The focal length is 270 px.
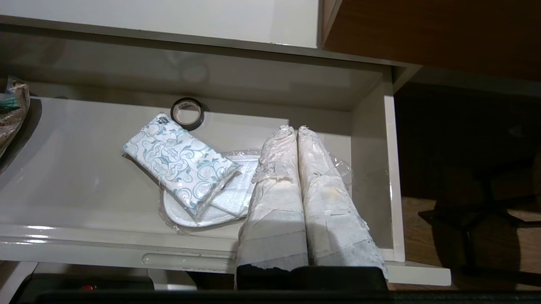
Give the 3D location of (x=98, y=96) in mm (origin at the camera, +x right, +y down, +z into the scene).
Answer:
(-341, -111, 531)

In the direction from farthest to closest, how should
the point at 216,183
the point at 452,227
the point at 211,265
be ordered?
1. the point at 452,227
2. the point at 216,183
3. the point at 211,265

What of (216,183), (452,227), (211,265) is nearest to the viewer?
(211,265)

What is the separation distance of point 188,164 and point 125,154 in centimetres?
15.4

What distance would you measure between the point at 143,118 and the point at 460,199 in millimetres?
995

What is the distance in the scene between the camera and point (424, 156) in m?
0.947

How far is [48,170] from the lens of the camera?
1.603ft

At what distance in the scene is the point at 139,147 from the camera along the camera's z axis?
0.466 metres

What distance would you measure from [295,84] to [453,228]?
2.594ft

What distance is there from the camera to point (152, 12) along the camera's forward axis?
14.06 inches

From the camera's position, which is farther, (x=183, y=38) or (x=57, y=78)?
(x=57, y=78)

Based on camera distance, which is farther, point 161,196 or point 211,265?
point 161,196

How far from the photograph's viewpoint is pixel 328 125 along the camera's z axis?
0.548 m

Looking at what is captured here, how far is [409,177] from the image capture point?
0.922 metres

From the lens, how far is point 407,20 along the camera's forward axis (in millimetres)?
294

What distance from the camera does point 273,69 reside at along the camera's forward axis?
42.1 centimetres

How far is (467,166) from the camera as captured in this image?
946 millimetres

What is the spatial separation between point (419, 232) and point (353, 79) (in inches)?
26.38

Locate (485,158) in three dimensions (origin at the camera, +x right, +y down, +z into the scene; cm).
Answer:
(75.7, 2.1, 95.8)

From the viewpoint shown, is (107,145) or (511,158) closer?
(107,145)

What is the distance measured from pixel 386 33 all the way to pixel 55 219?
591mm

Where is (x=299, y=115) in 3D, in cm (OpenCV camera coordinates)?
(5.6, -7.6, 55.1)

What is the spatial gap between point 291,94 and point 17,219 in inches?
20.70
